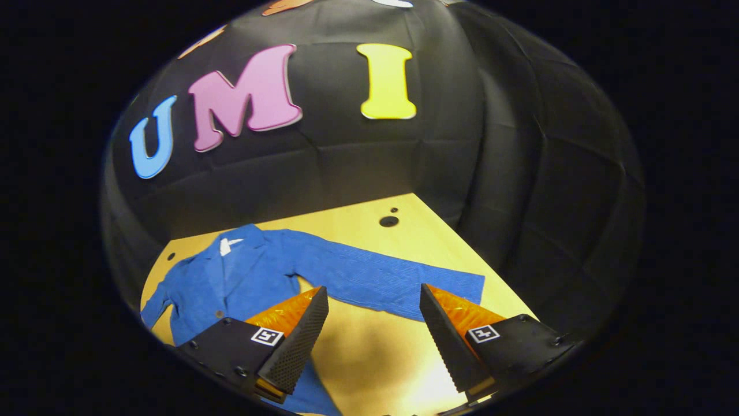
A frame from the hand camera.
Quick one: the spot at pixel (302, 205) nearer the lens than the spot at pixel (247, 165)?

no

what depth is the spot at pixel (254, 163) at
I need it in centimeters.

44.6 centimeters

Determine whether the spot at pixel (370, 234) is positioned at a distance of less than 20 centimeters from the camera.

no

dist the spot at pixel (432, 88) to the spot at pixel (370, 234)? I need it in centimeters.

53.9 centimeters

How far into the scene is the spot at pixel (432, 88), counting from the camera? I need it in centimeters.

42.2 centimeters

